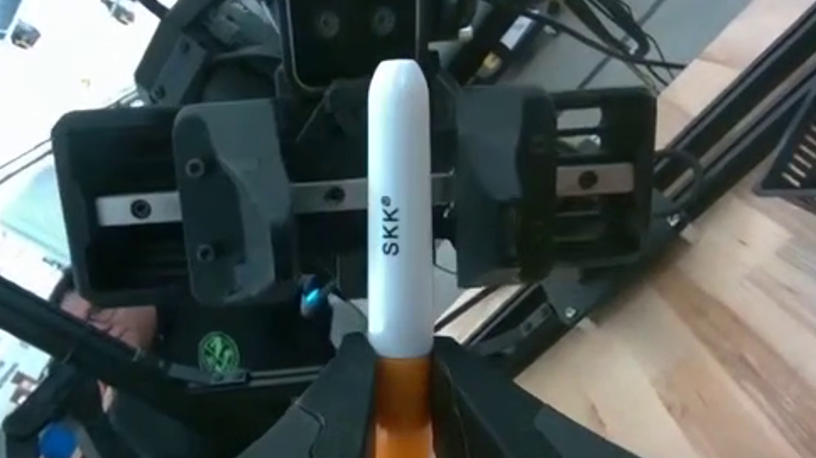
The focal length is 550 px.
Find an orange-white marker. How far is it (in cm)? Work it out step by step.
Pixel: (396, 257)
Opposite edges: (367, 293), (431, 293)
Size in pixels = 431 - 367 = 64 px
Actual size ≈ 1.2 cm
Depth = focal length * actual size / size in pixels = 550 * 1.2 / 64 = 10.3 cm
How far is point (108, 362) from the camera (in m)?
0.503
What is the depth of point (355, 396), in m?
0.078
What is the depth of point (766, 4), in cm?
49.3
